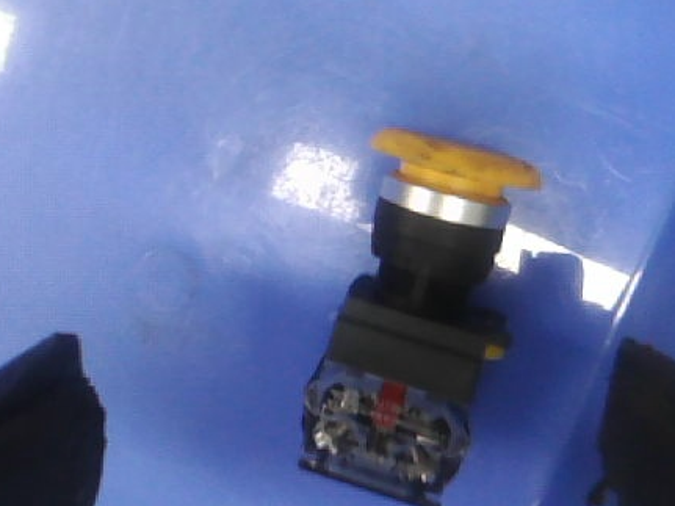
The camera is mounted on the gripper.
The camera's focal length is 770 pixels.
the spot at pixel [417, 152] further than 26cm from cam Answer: No
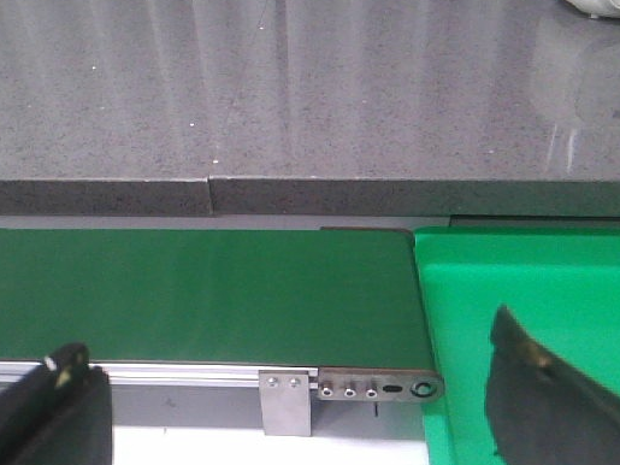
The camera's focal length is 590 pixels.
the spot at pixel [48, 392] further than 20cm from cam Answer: No
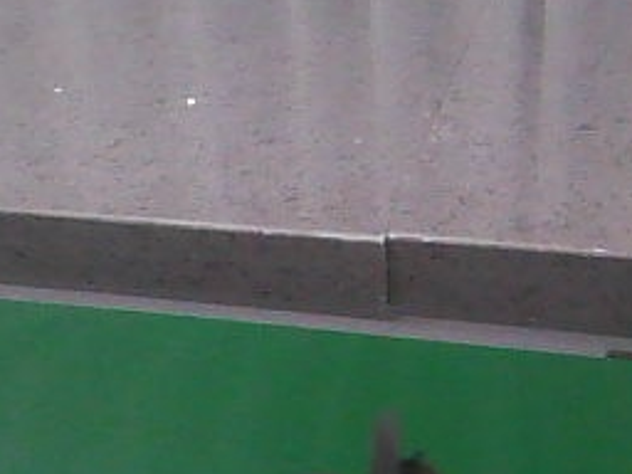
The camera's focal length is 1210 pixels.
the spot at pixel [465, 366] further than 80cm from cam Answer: No
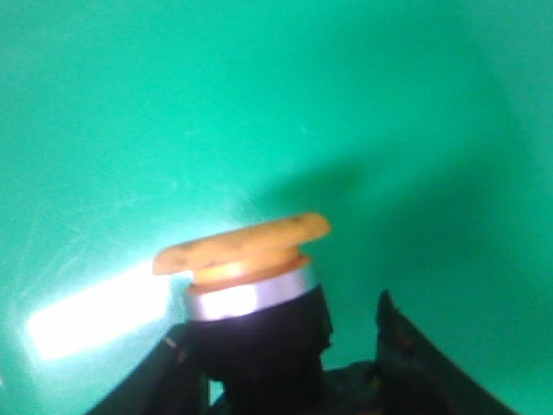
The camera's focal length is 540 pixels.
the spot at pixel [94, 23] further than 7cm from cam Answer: Yes
